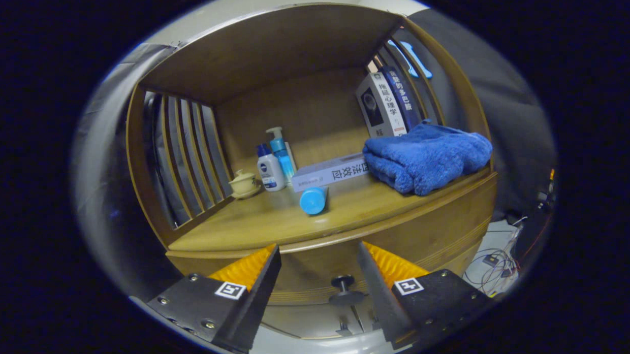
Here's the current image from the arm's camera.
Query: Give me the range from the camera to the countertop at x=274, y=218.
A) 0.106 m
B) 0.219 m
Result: B
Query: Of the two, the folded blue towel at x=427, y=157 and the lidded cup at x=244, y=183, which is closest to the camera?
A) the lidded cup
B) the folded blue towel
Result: B
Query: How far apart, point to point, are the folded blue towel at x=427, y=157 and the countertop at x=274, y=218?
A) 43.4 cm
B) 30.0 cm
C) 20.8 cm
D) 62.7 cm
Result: C
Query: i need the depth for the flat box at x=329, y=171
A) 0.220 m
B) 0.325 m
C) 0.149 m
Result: B
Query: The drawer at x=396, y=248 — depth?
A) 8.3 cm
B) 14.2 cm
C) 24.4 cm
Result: B
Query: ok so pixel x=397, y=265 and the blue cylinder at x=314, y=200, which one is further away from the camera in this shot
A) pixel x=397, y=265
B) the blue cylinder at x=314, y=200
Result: B
